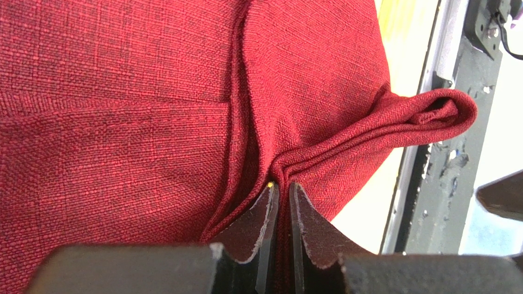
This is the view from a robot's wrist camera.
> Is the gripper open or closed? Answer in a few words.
Closed, or nearly so.
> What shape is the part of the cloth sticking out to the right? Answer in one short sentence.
It is a long, folded flap with a rounded end.
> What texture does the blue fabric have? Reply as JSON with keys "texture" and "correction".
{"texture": "woven", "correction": "the fabric is red, not blue"}
> Please say if the napkin located at (123, 88) is on the left or right of the tool. Return JSON.
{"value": "left"}
